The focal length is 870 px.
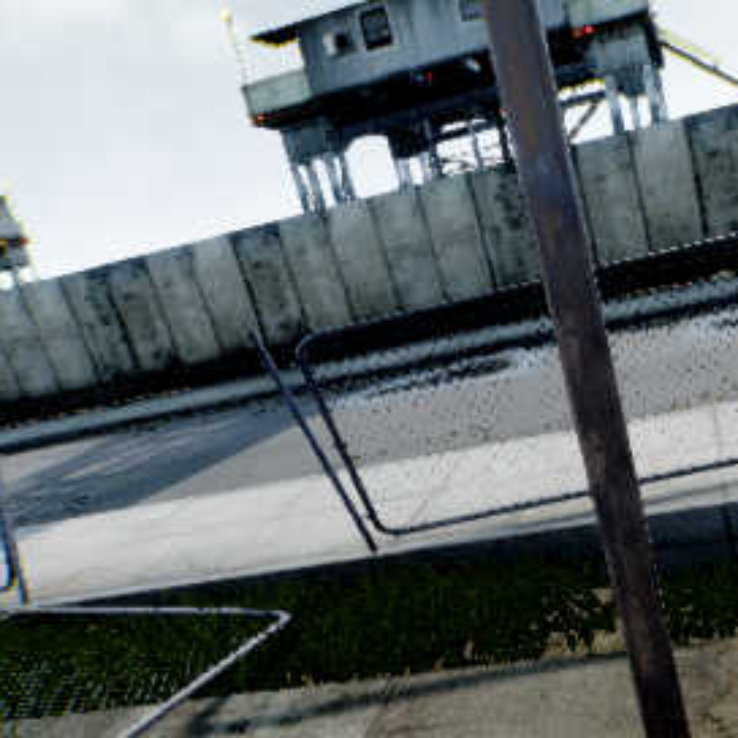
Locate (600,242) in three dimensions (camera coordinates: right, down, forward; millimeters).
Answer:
(5288, -2814, 19408)

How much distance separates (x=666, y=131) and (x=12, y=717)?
16.6 meters

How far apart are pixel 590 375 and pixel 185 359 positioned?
69.1 feet

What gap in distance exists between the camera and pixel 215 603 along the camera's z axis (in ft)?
25.4

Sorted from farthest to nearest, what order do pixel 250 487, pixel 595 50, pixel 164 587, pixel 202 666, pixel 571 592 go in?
pixel 595 50 → pixel 250 487 → pixel 164 587 → pixel 202 666 → pixel 571 592

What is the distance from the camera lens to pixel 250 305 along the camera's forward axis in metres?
22.8

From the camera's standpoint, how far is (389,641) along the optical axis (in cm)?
599

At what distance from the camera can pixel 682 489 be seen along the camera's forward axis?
697 centimetres

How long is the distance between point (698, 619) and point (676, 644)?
0.97 ft

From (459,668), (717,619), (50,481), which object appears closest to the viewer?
(717,619)

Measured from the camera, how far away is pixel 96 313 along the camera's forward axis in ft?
80.1

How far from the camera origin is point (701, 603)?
5.38 m

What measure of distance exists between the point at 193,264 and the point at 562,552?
57.5 ft

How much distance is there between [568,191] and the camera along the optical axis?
3.39 metres

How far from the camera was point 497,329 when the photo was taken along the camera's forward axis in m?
19.6

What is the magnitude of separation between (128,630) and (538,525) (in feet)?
11.8

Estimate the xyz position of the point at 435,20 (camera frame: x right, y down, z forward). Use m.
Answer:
(1.89, -8.64, 23.18)

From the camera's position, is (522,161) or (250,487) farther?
(250,487)

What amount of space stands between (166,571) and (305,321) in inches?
543

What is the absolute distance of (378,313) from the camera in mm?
21686

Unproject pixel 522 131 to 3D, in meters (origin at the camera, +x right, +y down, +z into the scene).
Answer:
(0.60, -0.89, 3.37)

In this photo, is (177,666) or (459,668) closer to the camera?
(459,668)

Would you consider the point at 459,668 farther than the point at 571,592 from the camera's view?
No
